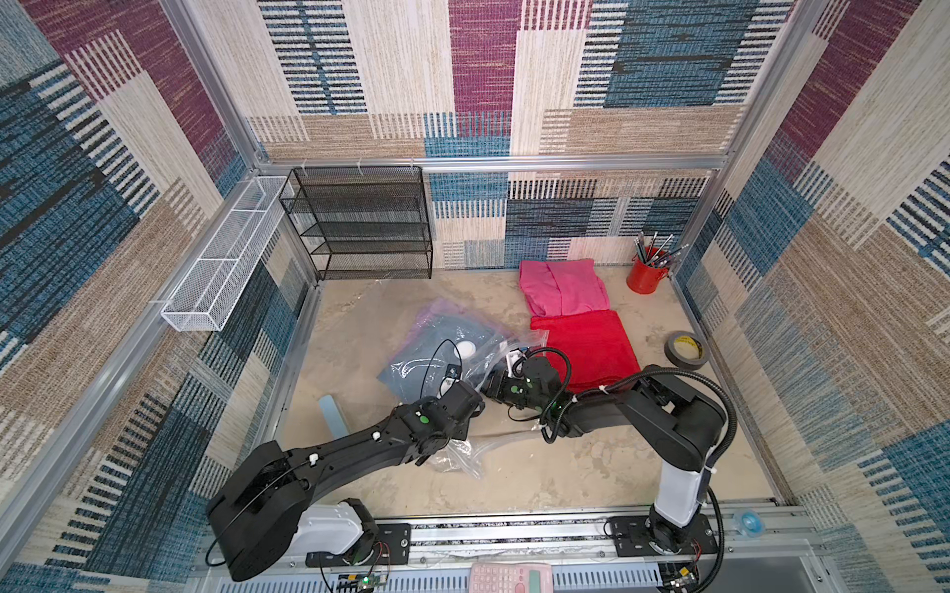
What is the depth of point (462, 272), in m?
1.260
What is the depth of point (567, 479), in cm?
82.9
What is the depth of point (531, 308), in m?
1.105
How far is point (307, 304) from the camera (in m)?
1.217
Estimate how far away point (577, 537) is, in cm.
76.6
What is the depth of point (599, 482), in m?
0.828
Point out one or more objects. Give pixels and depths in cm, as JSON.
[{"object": "pink folded trousers", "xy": [553, 287], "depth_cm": 110.6}]
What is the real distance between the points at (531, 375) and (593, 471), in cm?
30.2
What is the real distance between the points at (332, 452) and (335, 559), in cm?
39.5
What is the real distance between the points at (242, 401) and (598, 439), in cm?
84.8
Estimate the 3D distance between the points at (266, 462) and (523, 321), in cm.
77.1
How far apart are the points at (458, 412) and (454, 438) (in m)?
0.129
